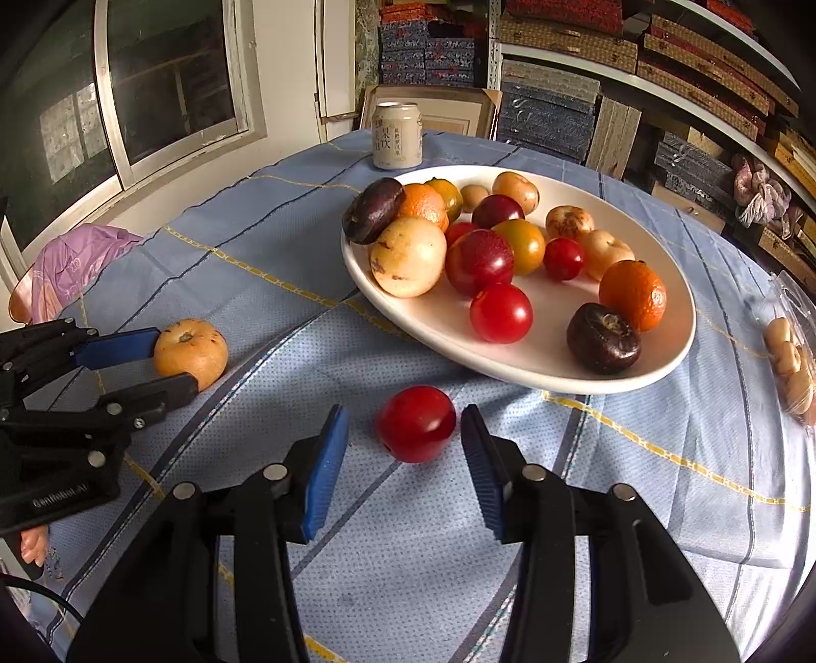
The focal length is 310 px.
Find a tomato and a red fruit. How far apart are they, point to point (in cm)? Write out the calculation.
Tomato: at (417, 419), depth ≈ 11.2 cm
Red fruit: at (480, 258), depth ≈ 15.7 cm
Offset across the image ≈ 7.9 cm
Depth offset = 15.7 - 11.2 = 4.5 cm
Straight-line distance = √(offset across the image² + depth offset²) = √(7.9² + 4.5²) = 9.1 cm
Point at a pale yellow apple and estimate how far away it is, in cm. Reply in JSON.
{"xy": [605, 249], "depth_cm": 17.7}
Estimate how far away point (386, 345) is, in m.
0.17
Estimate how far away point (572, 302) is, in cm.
18.3
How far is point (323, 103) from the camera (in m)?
1.10
